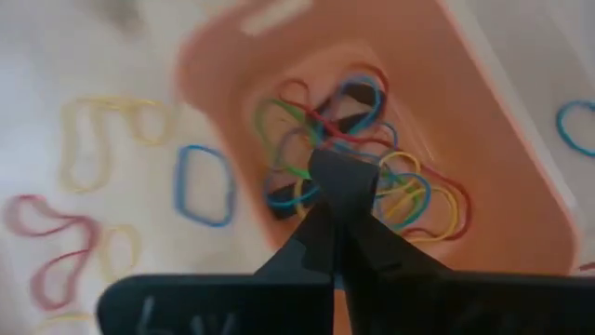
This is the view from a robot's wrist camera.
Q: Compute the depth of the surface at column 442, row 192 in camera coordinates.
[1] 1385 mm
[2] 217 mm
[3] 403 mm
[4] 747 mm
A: 2
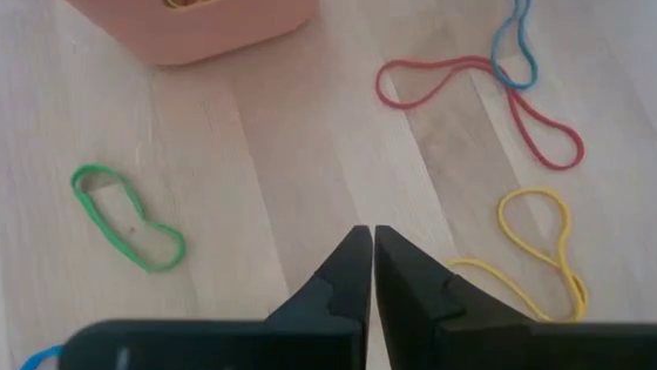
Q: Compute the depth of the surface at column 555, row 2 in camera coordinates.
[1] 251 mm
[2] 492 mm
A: 1
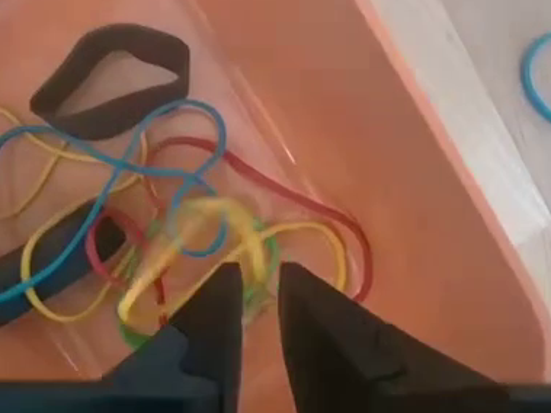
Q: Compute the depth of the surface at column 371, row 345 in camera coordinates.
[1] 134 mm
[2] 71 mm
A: 2
